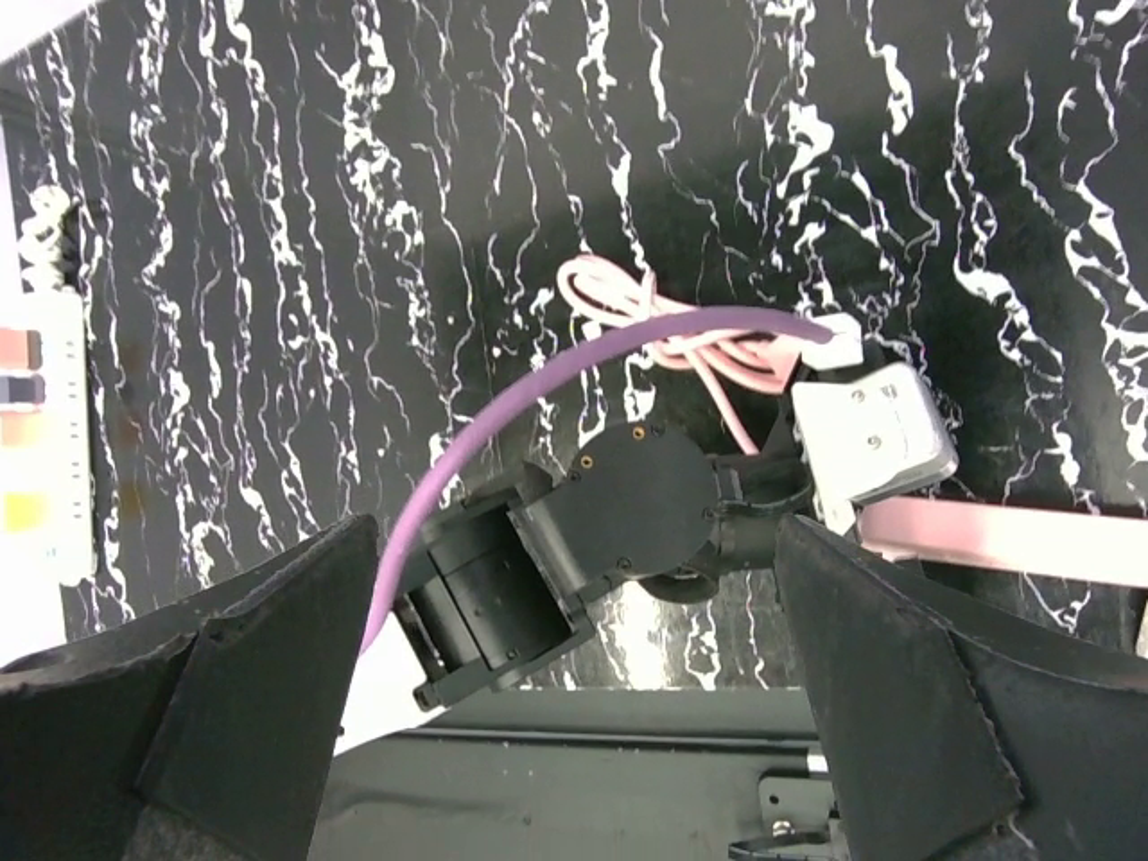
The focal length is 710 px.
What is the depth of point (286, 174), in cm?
61.5
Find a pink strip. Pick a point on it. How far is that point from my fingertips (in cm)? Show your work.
Where the fingertips would meet: at (572, 530), depth ≈ 14.9 cm
Pink strip: at (1069, 546), depth ≈ 35.9 cm
Ahead = object depth - fingertip depth = 35.9 - 14.9 = 21.0 cm
Right of the fingertips ≈ 25.4 cm
Down from the fingertips ≈ 3.6 cm
Distance = sqrt(ahead^2 + right^2 + down^2) = sqrt(21.0^2 + 25.4^2 + 3.6^2) = 33.2 cm
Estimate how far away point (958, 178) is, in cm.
40.3
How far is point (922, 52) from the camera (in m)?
0.41
